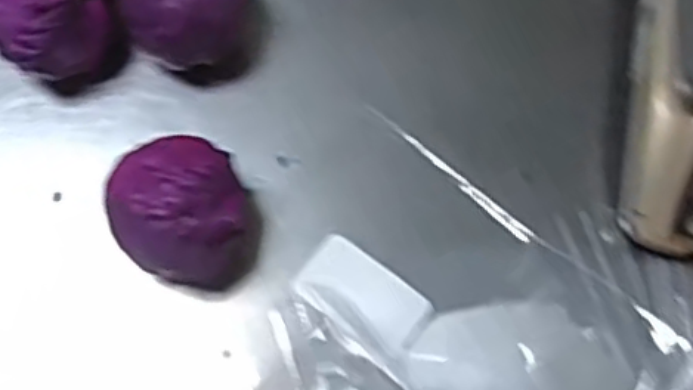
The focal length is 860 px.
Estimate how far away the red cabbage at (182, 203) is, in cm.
65.9
